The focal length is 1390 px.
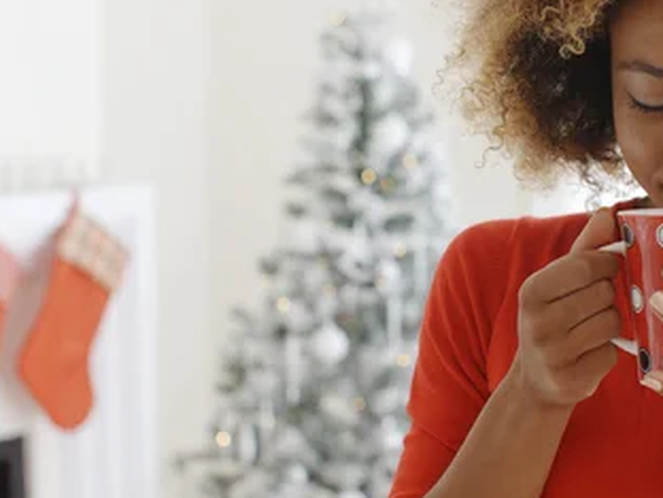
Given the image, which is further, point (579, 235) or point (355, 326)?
point (355, 326)

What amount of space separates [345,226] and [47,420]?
2.56ft

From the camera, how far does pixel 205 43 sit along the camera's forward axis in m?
3.97

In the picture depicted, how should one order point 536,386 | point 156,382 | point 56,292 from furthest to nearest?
point 156,382
point 56,292
point 536,386

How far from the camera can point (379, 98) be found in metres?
2.99

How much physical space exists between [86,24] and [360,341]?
97 cm

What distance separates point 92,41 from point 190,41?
26.2 inches

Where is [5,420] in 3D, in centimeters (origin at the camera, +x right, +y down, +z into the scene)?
(-69, 36, 303)

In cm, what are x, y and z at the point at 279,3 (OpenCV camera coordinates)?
(-14, -68, 388)

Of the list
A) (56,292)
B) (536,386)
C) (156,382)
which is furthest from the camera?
(156,382)

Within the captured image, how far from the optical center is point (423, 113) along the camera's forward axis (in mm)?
3041

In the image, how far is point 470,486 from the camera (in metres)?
1.02

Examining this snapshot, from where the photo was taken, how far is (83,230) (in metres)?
2.98

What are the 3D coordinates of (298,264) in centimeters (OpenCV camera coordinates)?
(-7, 3, 302)

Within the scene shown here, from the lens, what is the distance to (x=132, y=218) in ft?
10.7

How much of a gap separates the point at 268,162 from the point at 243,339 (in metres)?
0.94

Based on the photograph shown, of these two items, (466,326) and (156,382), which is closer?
(466,326)

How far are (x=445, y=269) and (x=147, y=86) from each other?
8.65ft

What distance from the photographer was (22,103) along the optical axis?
120 inches

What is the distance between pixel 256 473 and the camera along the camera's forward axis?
3060mm

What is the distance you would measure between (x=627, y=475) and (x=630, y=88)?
0.29 m

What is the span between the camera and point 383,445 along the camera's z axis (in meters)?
2.98

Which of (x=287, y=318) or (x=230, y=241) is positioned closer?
(x=287, y=318)
